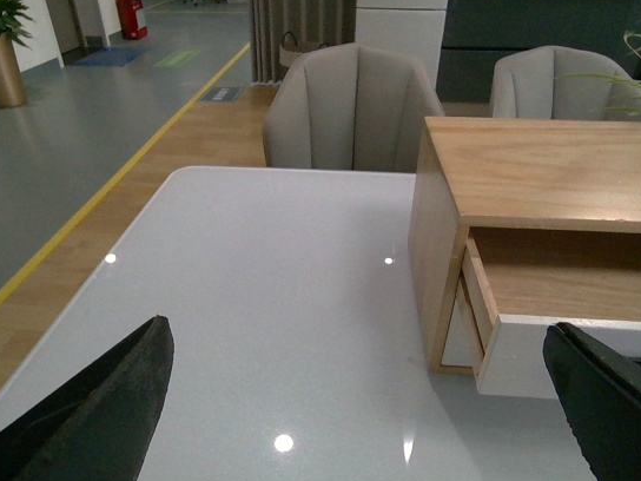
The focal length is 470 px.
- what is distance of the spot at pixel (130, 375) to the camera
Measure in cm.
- About 8.0cm
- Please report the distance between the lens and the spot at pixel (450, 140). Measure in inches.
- About 22.1in
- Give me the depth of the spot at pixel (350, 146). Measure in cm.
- About 135.3cm
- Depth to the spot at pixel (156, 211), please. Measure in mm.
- About 867mm
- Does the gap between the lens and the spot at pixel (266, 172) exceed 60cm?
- Yes
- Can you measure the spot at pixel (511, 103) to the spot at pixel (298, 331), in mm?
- About 948mm
